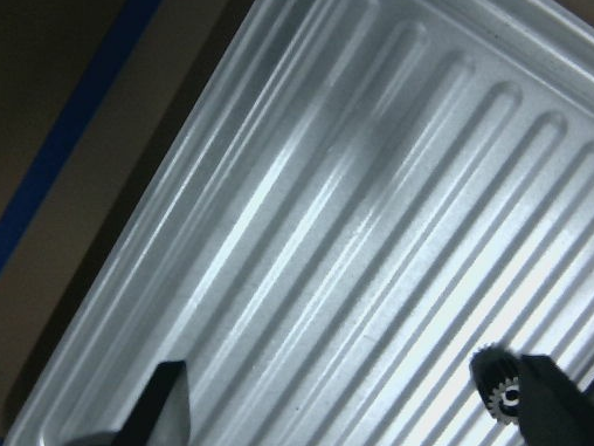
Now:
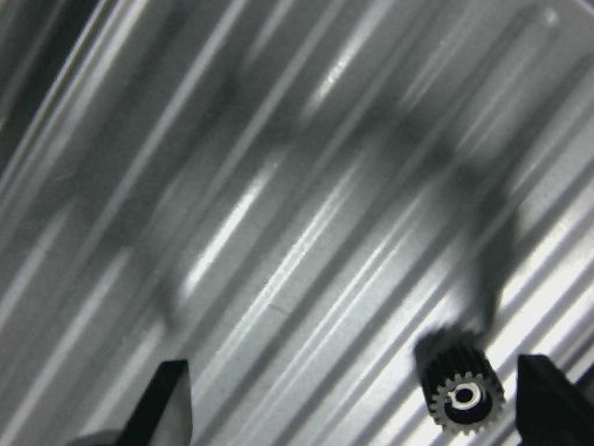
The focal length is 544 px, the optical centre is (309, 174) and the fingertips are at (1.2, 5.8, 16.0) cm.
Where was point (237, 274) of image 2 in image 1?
[339, 312]
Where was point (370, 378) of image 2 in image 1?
[439, 386]
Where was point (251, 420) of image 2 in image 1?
[349, 425]
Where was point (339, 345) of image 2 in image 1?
[414, 363]
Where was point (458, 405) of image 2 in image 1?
[508, 402]
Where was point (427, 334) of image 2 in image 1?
[481, 350]
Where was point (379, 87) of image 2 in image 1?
[439, 174]
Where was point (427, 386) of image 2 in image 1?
[484, 389]
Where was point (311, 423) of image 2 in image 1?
[394, 423]
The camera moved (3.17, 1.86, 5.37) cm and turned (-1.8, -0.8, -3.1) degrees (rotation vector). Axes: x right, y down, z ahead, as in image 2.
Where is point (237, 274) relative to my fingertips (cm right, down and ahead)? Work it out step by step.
Same point in image 1: (339, 312)
Lens distortion: small
Corrected for the turn = (339, 312) rotated by (1.8, 0.8, 3.1) degrees = (339, 296)
Parallax in x = 339 - 237 = 102 px
Pixels from centre = 339 - 309 = 30 px
Depth = (focal length * move right - pixels from centre * move ahead) / parallax = (544 * 3.17 - 30 * 5.37) / 102 = (1724.48 - 161.1) / 102 = 1563.38 / 102 = 15.3 cm
Right of the camera = (x - centre x) * depth / focal length = (237 - 309) * 15.3 / 544 = -2.0 cm
Down from the camera = (y - centre y) * depth / focal length = (274 - 174) * 15.3 / 544 = 2.8 cm
From the fingertips = (right, down, depth) - fingertips = (-2.0, 2.8, 15.3) - (1.2, 5.8, 16.0) = (-3.2, -3.0, -0.7) cm
Between the fingers? no
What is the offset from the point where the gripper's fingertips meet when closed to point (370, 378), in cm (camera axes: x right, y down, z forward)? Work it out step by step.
Same point in image 1: (439, 386)
Lens distortion: small
Corrected for the turn = (439, 386) rotated by (1.8, 0.8, 3.1) degrees = (434, 374)
Parallax in x = 434 - 370 = 64 px
Pixels from centre = 434 - 309 = 125 px
Depth = (focal length * move right - pixels from centre * move ahead) / parallax = (544 * 3.17 - 125 * 5.37) / 64 = (1724.48 - 671.25) / 64 = 1053.23 / 64 = 16.5 cm
Right of the camera = (x - centre x) * depth / focal length = (370 - 309) * 16.5 / 544 = 1.9 cm
Down from the camera = (y - centre y) * depth / focal length = (378 - 174) * 16.5 / 544 = 6.2 cm
From the fingertips = (right, down, depth) - fingertips = (1.9, 6.2, 16.5) - (1.2, 5.8, 16.0) = (0.7, 0.4, 0.5) cm
Between the fingers? yes
